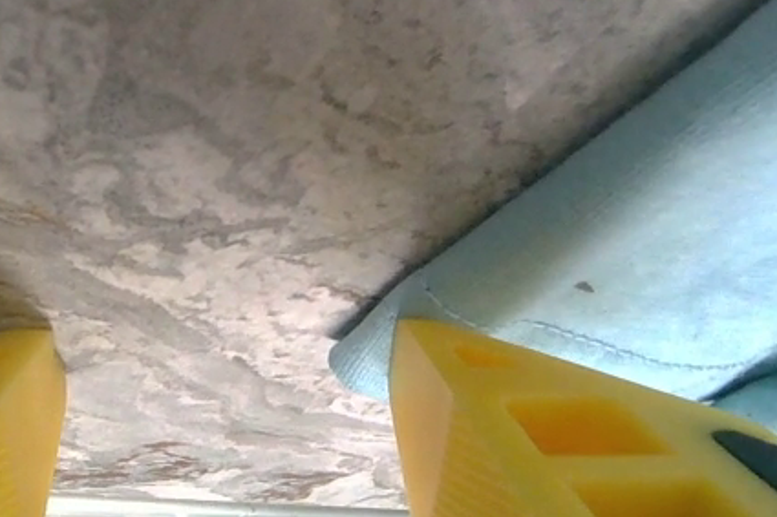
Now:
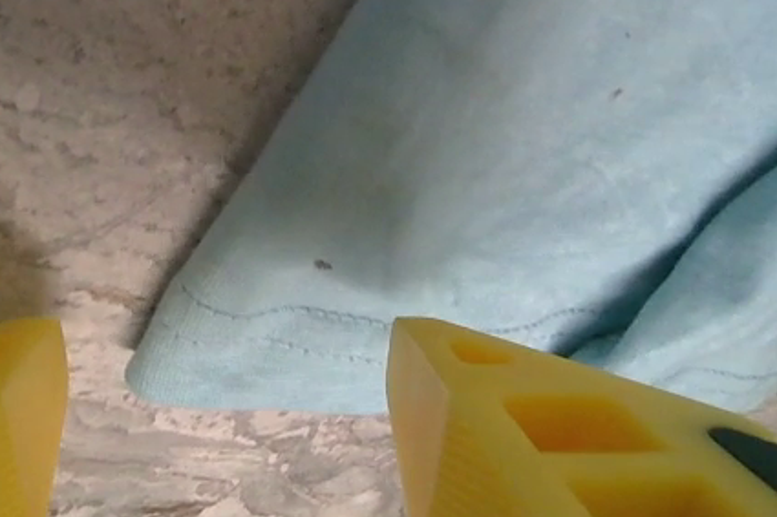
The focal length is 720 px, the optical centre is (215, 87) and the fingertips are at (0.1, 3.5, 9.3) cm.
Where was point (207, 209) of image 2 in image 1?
[478, 220]
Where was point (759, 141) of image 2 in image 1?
out of view
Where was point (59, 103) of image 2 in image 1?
[390, 107]
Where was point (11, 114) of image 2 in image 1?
[338, 115]
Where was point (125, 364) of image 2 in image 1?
[327, 353]
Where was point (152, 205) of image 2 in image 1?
[430, 213]
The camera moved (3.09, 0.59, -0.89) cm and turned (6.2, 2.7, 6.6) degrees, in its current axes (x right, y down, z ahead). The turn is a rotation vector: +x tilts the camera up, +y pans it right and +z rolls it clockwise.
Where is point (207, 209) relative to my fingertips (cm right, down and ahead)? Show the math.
In image 1: (478, 220)
Lens distortion: small
With the camera's turn undone = (478, 220) rotated by (-6.2, -2.7, -6.6) degrees = (464, 270)
Disparity in x = 464 − 207 = 257 px
Pixels from centre = 464 − 215 = 249 px
Depth = (focal length × move right − pixels from centre × move ahead) / disparity = (720 × 3.09 − 249 × (-0.89)) / 257 = (2224.8 − (-221.61)) / 257 = 2446.41 / 257 = 9.5 cm
Right of the camera = (x − centre x) × depth / focal length = (207 − 215) × 9.5 / 720 = -0.1 cm
Down from the camera = (y − centre y) × depth / focal length = (209 − 87) × 9.5 / 720 = 1.6 cm
From the fingertips = (right, down, depth) − fingertips = (-0.1, 1.6, 9.5) − (0.1, 3.5, 9.3) = (-0.2, -1.9, 0.2) cm
Is that point where the fingertips would close? maybe
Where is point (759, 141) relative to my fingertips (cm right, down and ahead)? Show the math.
In image 1: out of view, so can't triangulate
Estimated depth ≈ 11.5 cm
Right of the camera = (x − centre x) × depth / focal length = (759 − 215) × 11.5 / 720 = 8.7 cm
Down from the camera = (y − centre y) × depth / focal length = (141 − 87) × 11.5 / 720 = 0.9 cm
From the fingertips = (right, down, depth) − fingertips = (8.7, 0.9, 11.5) − (0.1, 3.5, 9.3) = (8.6, -2.6, 2.2) cm
Is that point where the fingertips would close? no
